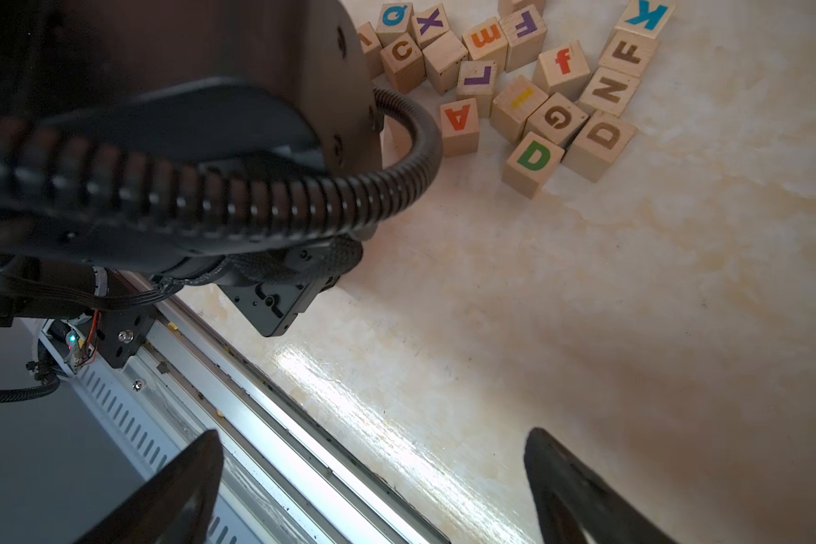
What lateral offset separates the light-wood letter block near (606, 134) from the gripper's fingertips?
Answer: About 166 mm to the right.
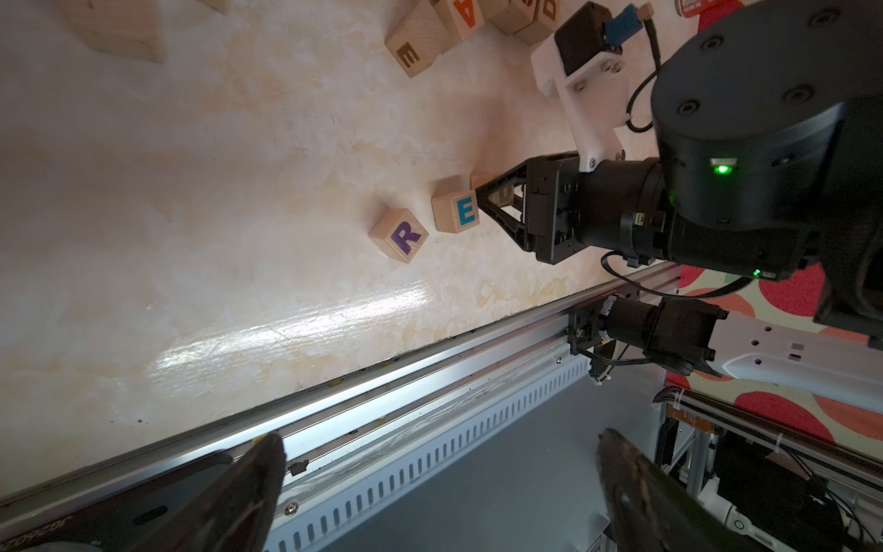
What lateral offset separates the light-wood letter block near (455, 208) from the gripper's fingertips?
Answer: About 16 mm to the right.
